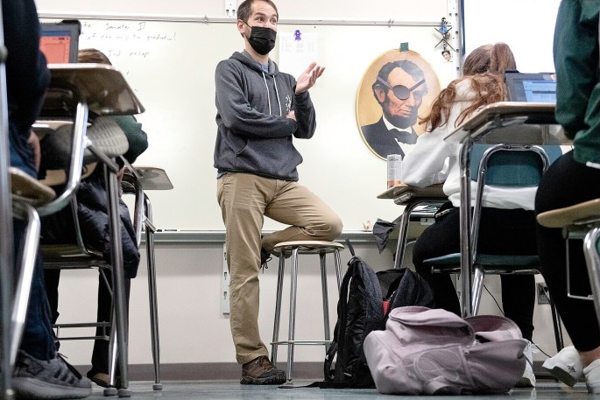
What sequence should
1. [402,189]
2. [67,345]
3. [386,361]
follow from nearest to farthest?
[386,361]
[402,189]
[67,345]

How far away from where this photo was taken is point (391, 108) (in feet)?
14.2

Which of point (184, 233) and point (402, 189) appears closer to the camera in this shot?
point (402, 189)

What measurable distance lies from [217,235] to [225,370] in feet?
2.26

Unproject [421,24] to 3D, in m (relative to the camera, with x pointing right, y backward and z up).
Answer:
(0.66, -4.37, 0.96)

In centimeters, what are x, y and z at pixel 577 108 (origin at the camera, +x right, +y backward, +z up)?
(57, -166, 19)

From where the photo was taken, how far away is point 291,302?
349 centimetres

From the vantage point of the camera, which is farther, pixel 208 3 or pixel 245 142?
pixel 208 3

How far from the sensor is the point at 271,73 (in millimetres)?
3706

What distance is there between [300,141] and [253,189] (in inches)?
35.4

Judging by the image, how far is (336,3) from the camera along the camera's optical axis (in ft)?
14.4

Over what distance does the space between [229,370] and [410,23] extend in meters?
2.08

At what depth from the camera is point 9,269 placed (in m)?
1.26

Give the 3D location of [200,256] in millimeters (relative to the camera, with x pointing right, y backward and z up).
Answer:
(-516, -4164, -294)

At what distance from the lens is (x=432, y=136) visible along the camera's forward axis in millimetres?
2893

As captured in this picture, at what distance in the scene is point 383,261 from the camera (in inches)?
166

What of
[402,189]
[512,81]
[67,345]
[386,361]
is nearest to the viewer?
[386,361]

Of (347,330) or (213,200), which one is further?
(213,200)

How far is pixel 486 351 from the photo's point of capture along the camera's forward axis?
204 cm

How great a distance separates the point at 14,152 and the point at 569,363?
1392mm

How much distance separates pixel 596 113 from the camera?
5.10ft

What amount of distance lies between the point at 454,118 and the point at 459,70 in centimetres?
164

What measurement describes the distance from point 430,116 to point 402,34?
163 centimetres
